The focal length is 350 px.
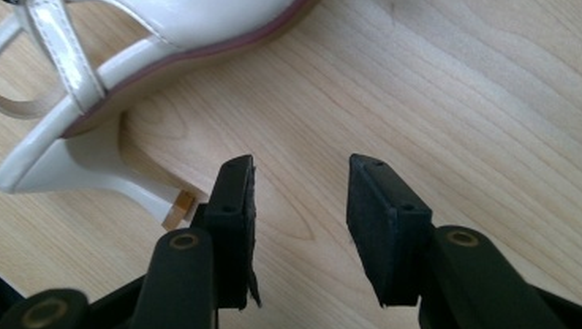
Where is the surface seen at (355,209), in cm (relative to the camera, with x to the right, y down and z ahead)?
(1.8, 1.3, 10.0)

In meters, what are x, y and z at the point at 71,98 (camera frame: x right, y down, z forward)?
(-0.068, -0.020, 0.103)

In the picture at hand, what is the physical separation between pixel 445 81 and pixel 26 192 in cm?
17.9

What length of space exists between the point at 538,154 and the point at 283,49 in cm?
12.2

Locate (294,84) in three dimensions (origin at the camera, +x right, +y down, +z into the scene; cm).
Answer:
(0.2, -3.6, 15.6)

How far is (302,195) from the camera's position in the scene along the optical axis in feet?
0.53

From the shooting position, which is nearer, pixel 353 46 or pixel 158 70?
pixel 158 70

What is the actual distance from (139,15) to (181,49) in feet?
0.05

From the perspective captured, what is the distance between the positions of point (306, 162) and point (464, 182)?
0.07 m

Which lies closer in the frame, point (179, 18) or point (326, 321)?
point (179, 18)

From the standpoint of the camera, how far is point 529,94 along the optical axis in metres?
0.15

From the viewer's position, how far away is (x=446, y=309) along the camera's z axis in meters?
0.07

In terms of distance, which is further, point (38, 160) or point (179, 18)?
point (38, 160)

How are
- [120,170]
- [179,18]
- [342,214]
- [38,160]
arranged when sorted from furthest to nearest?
[342,214] → [120,170] → [38,160] → [179,18]

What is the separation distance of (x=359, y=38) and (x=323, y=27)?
17 mm

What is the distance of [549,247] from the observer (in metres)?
0.16

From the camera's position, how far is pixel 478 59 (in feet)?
0.50

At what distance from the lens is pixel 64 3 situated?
0.308 ft

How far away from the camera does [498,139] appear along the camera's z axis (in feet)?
0.52

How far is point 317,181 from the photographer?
16.0 cm

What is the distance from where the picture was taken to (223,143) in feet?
0.52

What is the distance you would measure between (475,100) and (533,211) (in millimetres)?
57

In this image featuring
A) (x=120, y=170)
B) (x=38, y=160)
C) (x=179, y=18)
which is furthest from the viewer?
(x=120, y=170)
